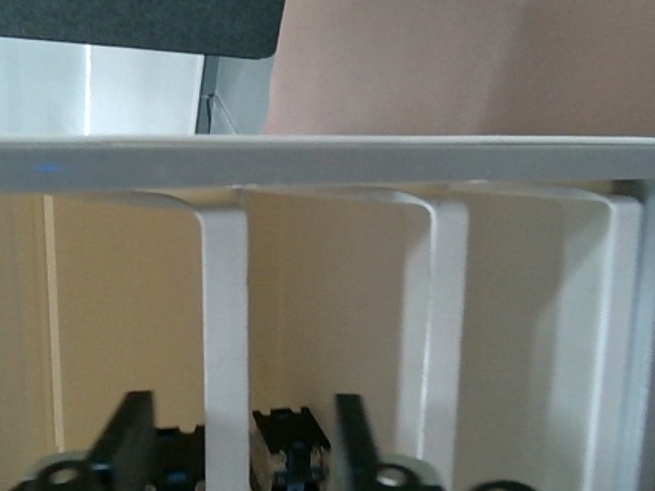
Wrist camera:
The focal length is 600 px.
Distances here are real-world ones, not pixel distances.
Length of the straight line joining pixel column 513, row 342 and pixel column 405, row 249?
8.3 cm
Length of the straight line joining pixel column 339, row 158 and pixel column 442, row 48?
21.8 cm
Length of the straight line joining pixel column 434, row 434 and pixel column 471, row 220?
10.6 cm
